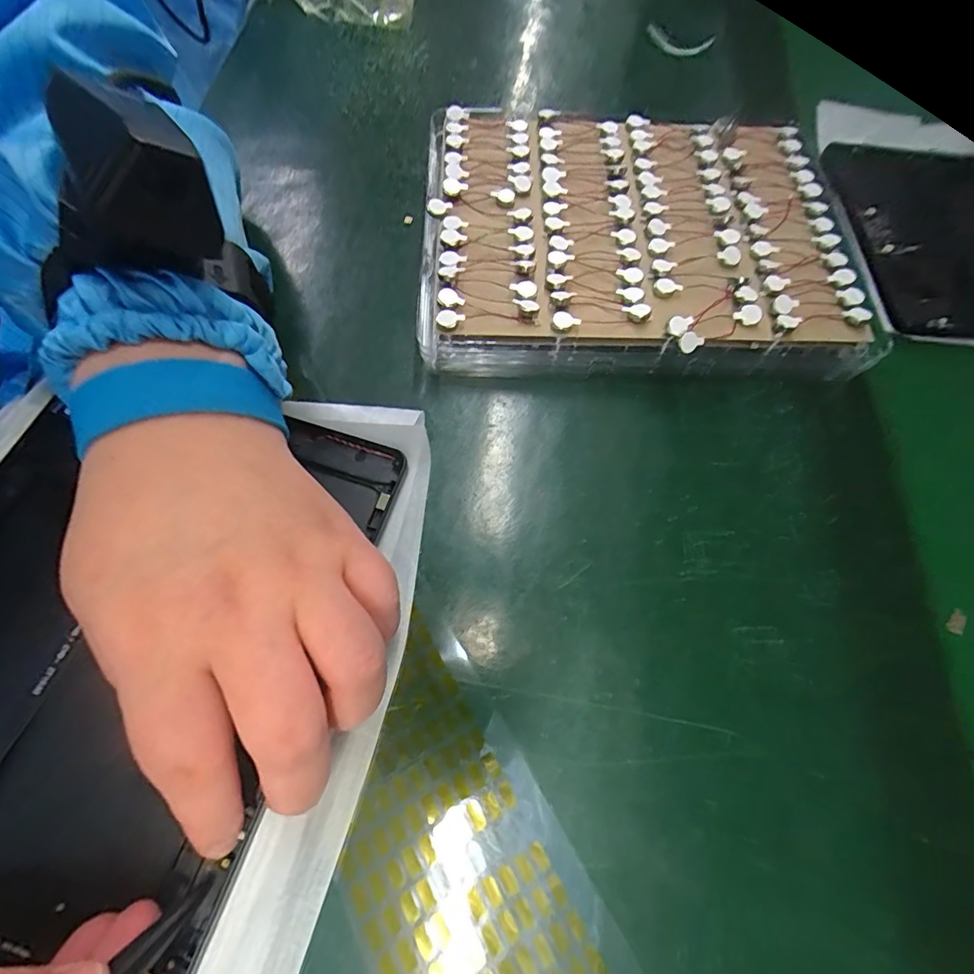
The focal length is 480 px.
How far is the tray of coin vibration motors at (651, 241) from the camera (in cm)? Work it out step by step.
Edges: (415, 327), (890, 344)
True size ≈ 24.3 cm
Apparent size = sqrt((890 - 415)^2 + (344 - 327)^2) = 475 px
Depth = focal length * true size / apparent size = 480 * 24.3 / 475 = 24.6 cm
